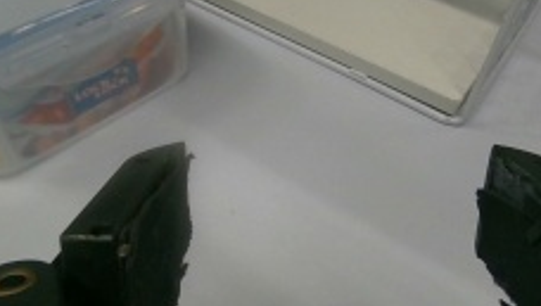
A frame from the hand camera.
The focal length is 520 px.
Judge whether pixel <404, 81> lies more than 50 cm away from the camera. No.
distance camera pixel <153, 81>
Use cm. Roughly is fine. 25 cm.
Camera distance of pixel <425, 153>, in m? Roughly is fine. 0.24 m.
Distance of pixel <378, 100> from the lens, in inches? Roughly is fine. 10 in.
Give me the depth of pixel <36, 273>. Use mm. 70 mm.
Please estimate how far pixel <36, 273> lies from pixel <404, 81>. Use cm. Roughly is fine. 22 cm.
